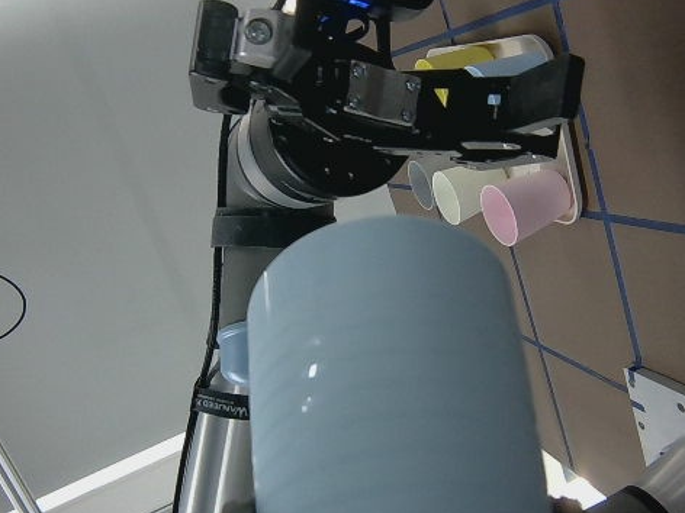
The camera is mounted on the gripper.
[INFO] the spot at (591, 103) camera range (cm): 69
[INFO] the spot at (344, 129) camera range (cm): 30
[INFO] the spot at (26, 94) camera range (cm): 185
